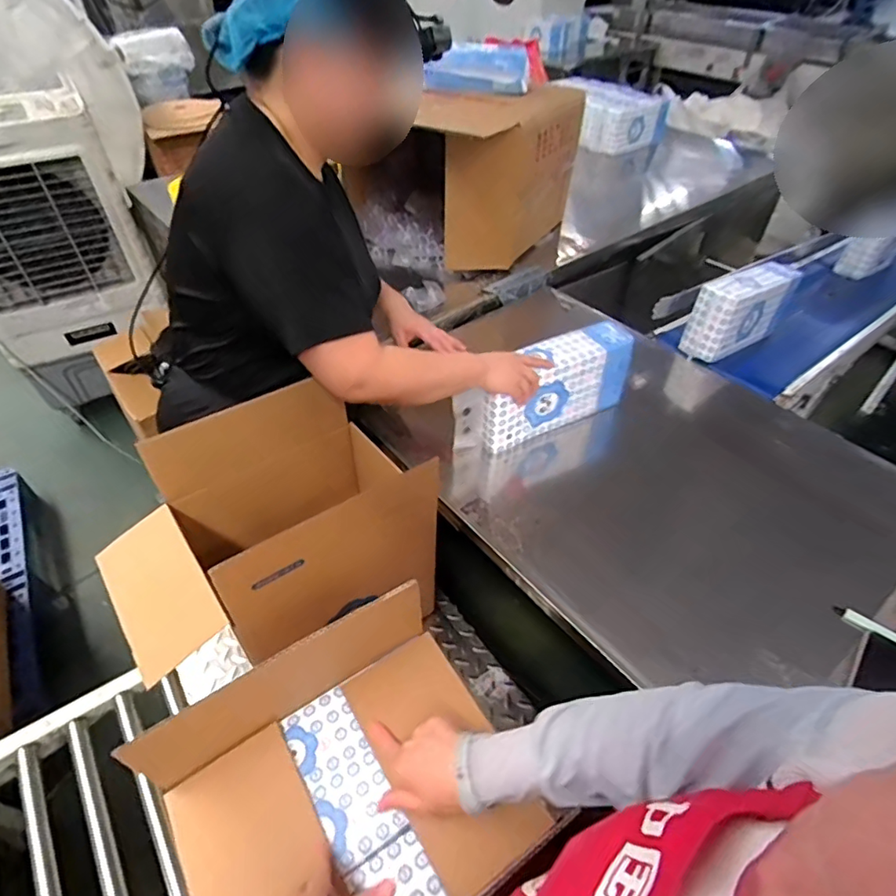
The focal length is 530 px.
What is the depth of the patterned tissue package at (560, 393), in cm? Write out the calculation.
Opposite edges: (483, 413), (632, 353)
True size ~ 32.6 cm
Apparent size = sqrt((632 - 483)**2 + (413 - 353)**2) = 161 px
Depth = focal length * true size / apparent size = 530 * 32.6 / 161 = 107.3 cm
